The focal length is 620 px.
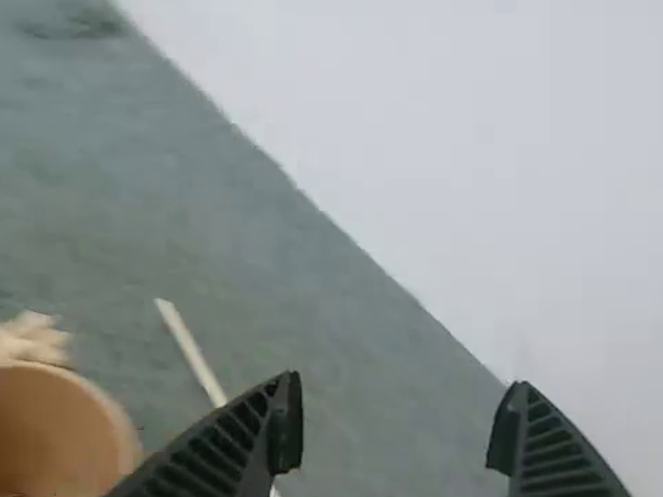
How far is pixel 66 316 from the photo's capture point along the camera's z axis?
16.37 inches

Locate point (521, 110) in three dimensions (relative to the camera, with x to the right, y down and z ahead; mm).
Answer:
(137, -100, 455)

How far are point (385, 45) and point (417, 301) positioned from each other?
21.8 cm

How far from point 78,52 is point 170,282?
295 mm

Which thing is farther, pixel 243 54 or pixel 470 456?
pixel 243 54

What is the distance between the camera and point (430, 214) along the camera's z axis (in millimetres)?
542

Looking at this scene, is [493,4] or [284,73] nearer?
[493,4]

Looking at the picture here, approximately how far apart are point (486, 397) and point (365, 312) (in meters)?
0.120

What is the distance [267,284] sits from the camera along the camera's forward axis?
0.501 metres

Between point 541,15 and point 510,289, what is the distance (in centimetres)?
21.0

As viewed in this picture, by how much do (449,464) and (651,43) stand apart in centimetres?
30.6

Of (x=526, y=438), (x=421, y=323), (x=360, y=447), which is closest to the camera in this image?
(x=526, y=438)

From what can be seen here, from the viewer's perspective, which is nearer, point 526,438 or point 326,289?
point 526,438

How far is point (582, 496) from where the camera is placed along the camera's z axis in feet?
0.297

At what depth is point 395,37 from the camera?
1.659 ft

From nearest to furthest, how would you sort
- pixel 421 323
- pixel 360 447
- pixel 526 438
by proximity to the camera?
1. pixel 526 438
2. pixel 360 447
3. pixel 421 323

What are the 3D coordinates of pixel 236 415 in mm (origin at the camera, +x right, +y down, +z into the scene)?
(-17, 30, 111)

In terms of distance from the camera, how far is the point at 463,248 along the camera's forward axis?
531 mm

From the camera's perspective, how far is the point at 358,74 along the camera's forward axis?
0.543 meters

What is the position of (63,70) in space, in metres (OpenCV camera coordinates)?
(-0.250, -0.166, 0.593)

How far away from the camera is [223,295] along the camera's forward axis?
0.477 m

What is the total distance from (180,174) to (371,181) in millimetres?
172

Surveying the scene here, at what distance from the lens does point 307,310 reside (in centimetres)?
49.5
